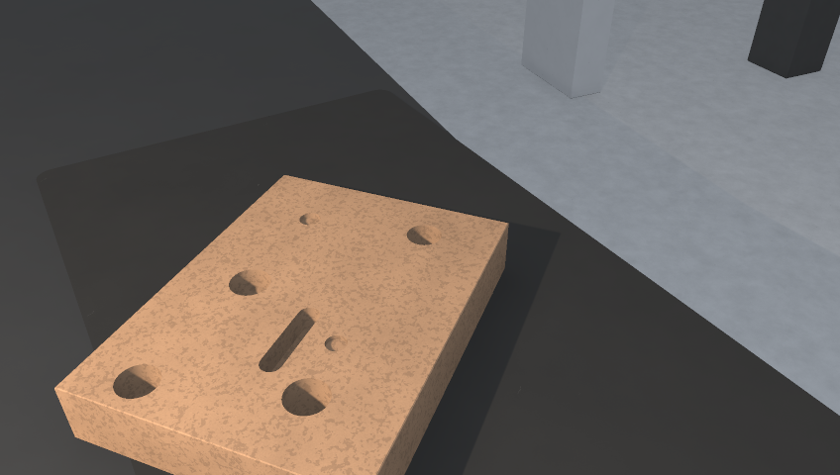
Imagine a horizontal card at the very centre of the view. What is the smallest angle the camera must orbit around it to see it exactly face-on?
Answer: 54 deg.
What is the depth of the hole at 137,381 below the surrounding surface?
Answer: 2 centimeters.
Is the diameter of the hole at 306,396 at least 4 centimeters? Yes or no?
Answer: No.
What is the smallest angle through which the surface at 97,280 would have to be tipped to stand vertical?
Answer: 90 deg.
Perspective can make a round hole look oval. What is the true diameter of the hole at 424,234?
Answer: 2 centimeters.
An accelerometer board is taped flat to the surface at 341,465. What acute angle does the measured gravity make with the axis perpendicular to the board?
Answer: 0 deg.
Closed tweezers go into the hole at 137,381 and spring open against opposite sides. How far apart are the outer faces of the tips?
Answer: 2 centimeters.
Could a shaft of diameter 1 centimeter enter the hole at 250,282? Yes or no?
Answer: Yes.
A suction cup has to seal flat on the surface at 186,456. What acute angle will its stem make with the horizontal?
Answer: 0 deg.
